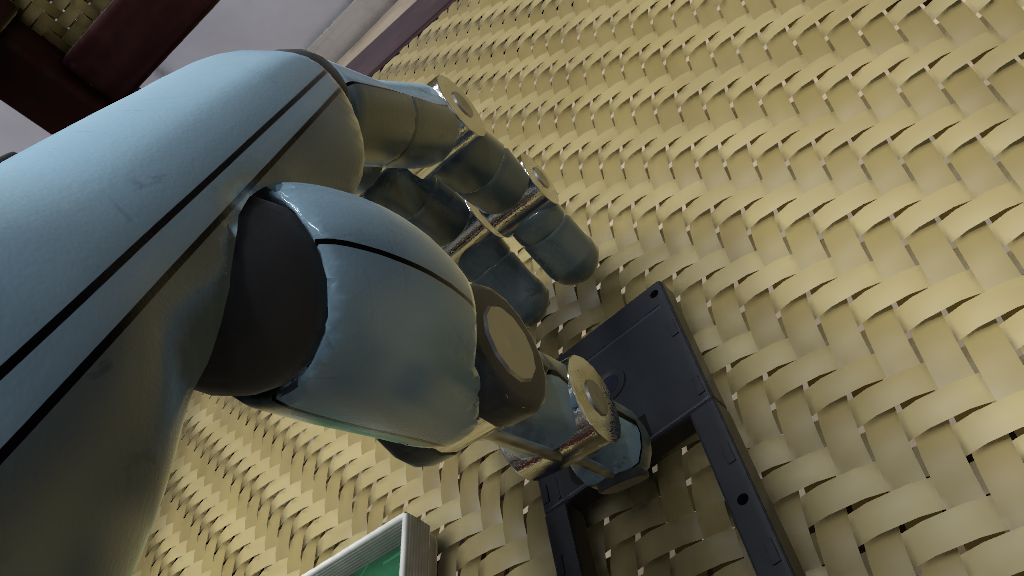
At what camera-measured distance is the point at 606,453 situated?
18.2 cm

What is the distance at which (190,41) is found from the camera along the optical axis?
89.90 inches

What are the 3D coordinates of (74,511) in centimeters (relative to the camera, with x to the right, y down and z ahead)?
(-3.2, 1.6, 6.6)

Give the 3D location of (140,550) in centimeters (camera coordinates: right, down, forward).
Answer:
(-3.2, 2.2, 7.8)

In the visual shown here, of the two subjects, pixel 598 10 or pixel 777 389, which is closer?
pixel 777 389

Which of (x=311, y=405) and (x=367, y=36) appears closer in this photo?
(x=311, y=405)

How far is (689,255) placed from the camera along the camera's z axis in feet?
0.775

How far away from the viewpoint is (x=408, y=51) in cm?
49.7

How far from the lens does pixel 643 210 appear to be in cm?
26.1

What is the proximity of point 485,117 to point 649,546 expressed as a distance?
0.226 meters

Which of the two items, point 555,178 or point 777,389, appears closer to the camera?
point 777,389

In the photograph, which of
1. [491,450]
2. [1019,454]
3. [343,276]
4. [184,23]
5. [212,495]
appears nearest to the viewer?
[343,276]

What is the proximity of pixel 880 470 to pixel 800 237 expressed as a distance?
0.211ft

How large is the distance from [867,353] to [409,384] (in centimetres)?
10.3

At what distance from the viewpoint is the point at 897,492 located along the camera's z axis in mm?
160

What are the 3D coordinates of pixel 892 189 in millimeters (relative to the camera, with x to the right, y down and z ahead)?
(84, -22, 201)

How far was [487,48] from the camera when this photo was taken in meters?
0.421

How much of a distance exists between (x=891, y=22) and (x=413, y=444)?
0.566 feet

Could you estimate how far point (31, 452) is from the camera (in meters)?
0.064

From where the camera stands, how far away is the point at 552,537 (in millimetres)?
202

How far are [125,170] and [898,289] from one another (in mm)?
149

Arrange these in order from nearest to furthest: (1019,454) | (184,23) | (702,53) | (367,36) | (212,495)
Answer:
(1019,454) < (702,53) < (212,495) < (184,23) < (367,36)

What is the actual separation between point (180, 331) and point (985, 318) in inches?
5.63
